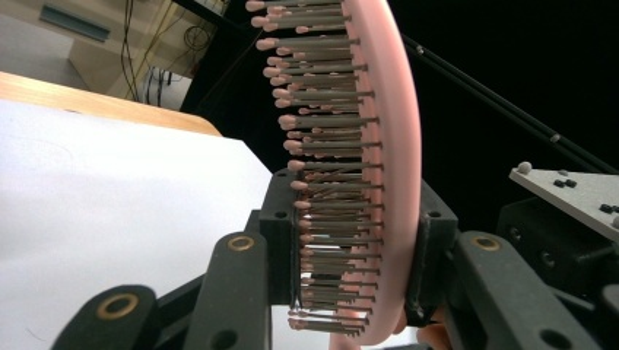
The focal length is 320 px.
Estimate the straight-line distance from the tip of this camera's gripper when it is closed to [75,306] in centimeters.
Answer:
18.9

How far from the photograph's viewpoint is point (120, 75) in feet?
4.753

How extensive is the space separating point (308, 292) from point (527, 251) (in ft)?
0.385

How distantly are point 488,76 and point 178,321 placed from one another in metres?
1.085

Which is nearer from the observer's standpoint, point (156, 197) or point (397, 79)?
point (397, 79)

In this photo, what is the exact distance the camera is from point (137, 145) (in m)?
0.371

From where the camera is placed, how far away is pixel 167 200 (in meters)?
0.324

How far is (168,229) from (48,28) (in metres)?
1.320

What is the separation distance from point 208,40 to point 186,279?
1.561 metres

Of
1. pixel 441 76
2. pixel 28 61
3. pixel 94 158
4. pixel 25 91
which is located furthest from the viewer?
pixel 28 61

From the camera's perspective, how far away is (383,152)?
0.260 ft

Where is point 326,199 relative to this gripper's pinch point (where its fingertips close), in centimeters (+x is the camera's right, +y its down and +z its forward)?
(-0.5, 0.0, -2.1)

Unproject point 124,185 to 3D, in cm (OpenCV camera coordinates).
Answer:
(-17.8, 1.0, 30.4)

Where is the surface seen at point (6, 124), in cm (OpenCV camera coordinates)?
(-26.6, -4.4, 27.6)

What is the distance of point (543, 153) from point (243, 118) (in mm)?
1124

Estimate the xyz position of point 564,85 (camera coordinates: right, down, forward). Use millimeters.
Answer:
(680, -241, 840)

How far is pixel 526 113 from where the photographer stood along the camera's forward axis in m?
0.886

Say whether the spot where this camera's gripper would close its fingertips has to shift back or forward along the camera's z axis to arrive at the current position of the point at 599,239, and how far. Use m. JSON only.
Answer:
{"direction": "forward", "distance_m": 0.022}

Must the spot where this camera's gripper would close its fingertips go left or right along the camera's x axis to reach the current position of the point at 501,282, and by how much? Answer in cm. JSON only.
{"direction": "right", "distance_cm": 2.8}

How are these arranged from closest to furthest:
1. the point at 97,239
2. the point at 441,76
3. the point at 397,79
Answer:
1. the point at 397,79
2. the point at 97,239
3. the point at 441,76

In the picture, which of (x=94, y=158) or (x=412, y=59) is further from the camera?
(x=412, y=59)

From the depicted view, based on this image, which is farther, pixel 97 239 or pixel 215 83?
pixel 215 83

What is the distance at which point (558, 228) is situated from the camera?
0.470 feet

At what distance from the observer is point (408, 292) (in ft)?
0.288

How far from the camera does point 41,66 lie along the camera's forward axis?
4.918 ft

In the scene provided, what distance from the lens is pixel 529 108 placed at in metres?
0.885

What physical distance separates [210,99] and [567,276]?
1440 mm
